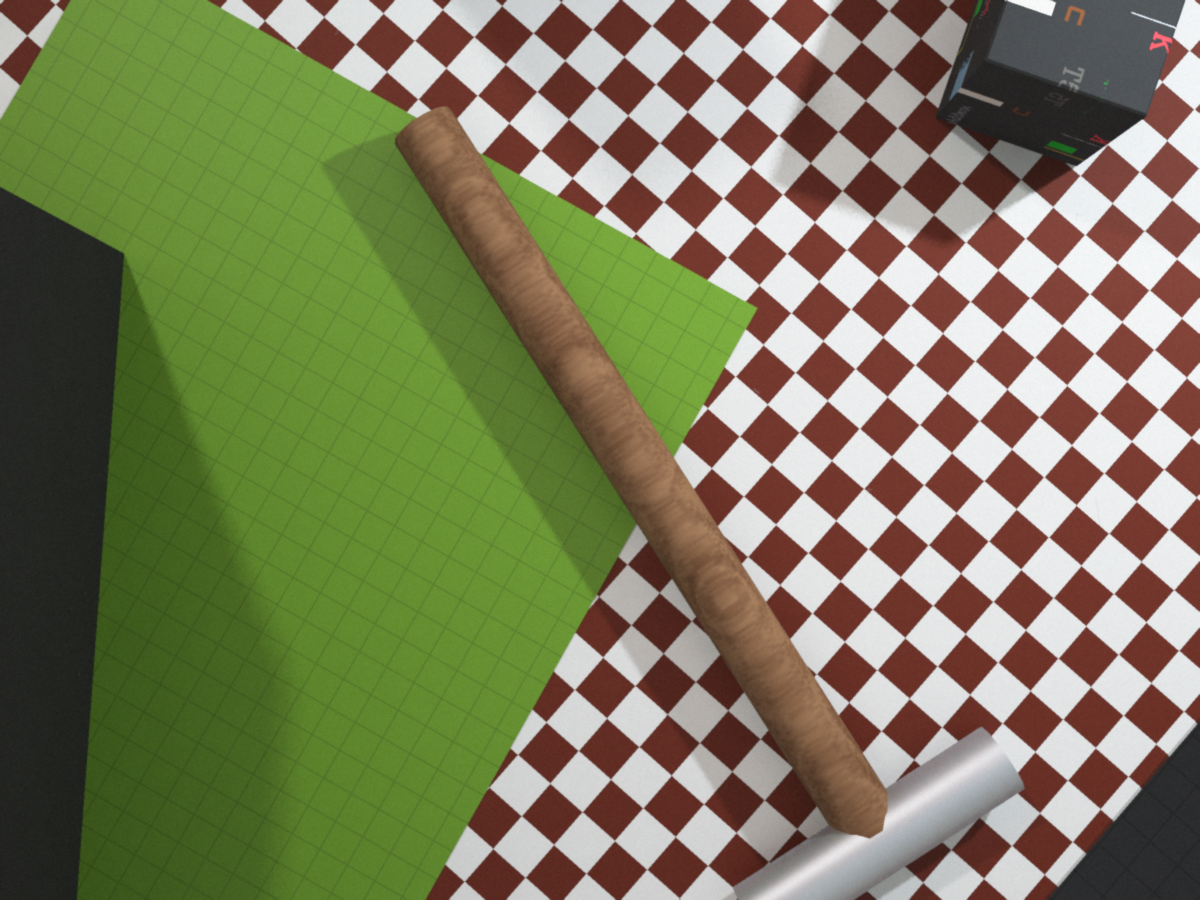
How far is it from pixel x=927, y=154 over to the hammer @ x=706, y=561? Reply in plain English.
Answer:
~18.2 centimeters
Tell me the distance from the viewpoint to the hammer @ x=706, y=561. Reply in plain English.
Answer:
I'd estimate 49.7 centimeters.
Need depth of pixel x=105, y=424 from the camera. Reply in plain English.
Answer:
I'd say 51.8 centimeters.
